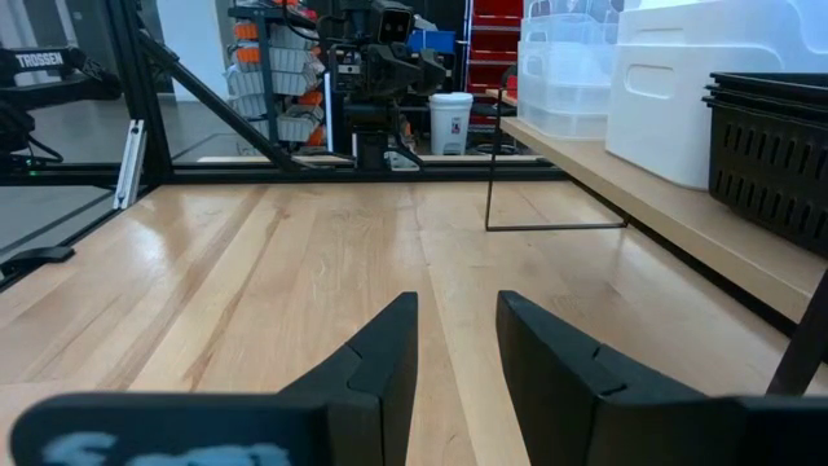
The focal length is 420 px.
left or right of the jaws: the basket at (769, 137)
Right.

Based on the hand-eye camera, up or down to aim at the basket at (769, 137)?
Up.

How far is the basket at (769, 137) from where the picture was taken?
0.196m.

